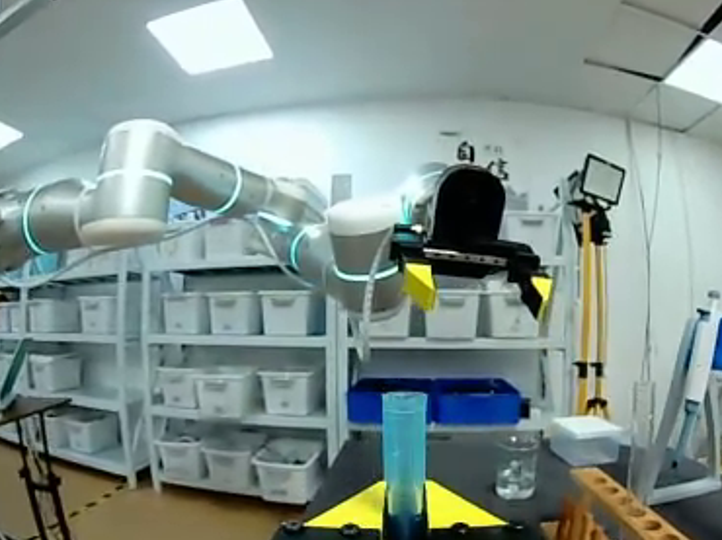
<question>Which has the lower depth value, the spot at (x=200, y=531) or the spot at (x=258, y=420)?</question>
<answer>the spot at (x=200, y=531)</answer>
<question>how far between the spot at (x=258, y=420) and the spot at (x=200, y=531)
I need it in m.</question>
<answer>0.68 m</answer>
<question>how far is the spot at (x=240, y=268) from the spot at (x=408, y=127) in real life
I need it in m.</question>
<answer>1.45 m</answer>
